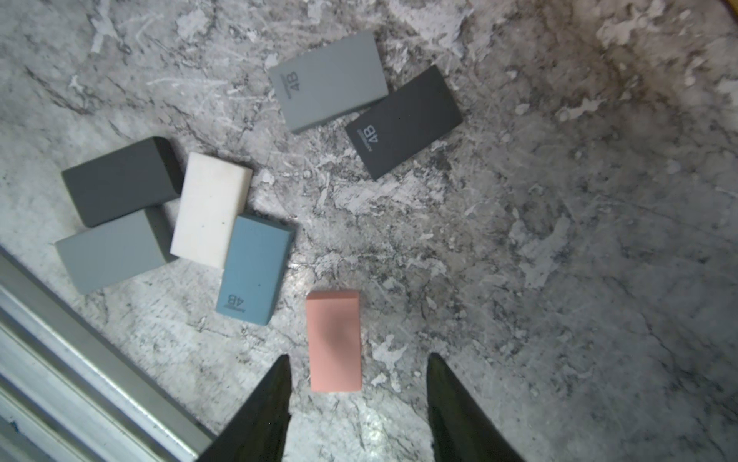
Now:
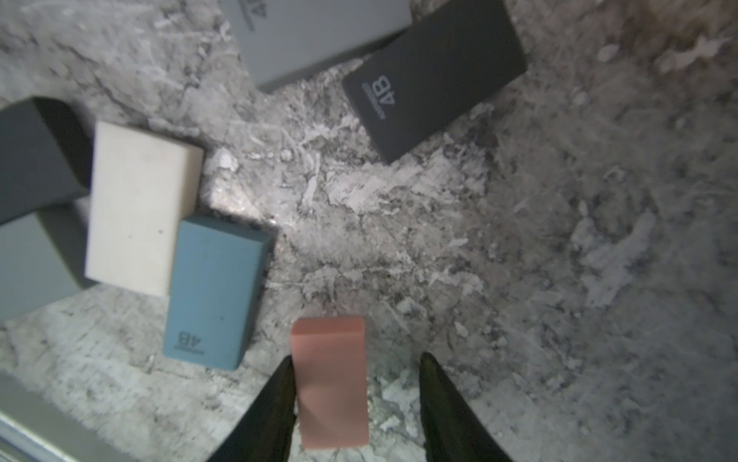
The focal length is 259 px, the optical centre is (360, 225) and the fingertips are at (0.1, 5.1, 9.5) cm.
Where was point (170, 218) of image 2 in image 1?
[230, 214]
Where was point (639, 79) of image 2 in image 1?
[546, 125]
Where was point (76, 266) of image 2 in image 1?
[164, 246]
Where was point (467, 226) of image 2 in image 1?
[432, 224]
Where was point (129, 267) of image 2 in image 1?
[200, 247]
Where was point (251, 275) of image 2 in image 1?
[280, 255]
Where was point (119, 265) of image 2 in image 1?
[193, 245]
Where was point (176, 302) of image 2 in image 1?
[228, 273]
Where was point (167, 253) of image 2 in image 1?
[226, 238]
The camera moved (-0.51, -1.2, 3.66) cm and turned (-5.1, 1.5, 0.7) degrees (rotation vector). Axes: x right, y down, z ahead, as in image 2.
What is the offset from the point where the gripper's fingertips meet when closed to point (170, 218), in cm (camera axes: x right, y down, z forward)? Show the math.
Match in image 1: (230, 214)
Lens distortion: small
Without the rotation = (230, 214) rotated by (5.1, -1.5, -0.7) degrees = (220, 192)
Parallax in x = 220 - 170 = 50 px
Pixels from centre = 220 - 360 = -140 px
Depth = (focal length * move right - pixels from centre * move ahead) / parallax = (259 * (-0.51) - (-140) * 3.66) / 50 = (-132.09 - (-512.4)) / 50 = 380.31 / 50 = 7.6 cm
Right of the camera = (x - centre x) * depth / focal length = (170 - 360) * 7.6 / 259 = -5.6 cm
Down from the camera = (y - centre y) * depth / focal length = (218 - 225) * 7.6 / 259 = -0.2 cm
Offset = (right, down, depth) - fingertips = (-5.6, -0.2, 7.6) - (0.1, 5.1, 9.5) = (-5.7, -5.3, -1.9) cm
Between the fingers? no
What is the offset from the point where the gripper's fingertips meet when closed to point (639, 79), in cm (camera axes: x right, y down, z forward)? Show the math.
Match in image 1: (546, 125)
Lens distortion: small
Without the rotation = (546, 125) rotated by (5.1, -1.5, -0.7) degrees = (542, 97)
Parallax in x = 542 - 639 = -97 px
Pixels from centre = 542 - 360 = 182 px
Depth = (focal length * move right - pixels from centre * move ahead) / parallax = (259 * (-0.51) - 182 * 3.66) / (-97) = (-132.09 - 666.12) / (-97) = -798.21 / (-97) = 8.2 cm
Right of the camera ≈ 8.9 cm
Down from the camera ≈ -4.3 cm
Offset = (right, down, depth) - fingertips = (8.9, -4.3, 8.2) - (0.1, 5.1, 9.5) = (8.8, -9.4, -1.3) cm
Between the fingers? no
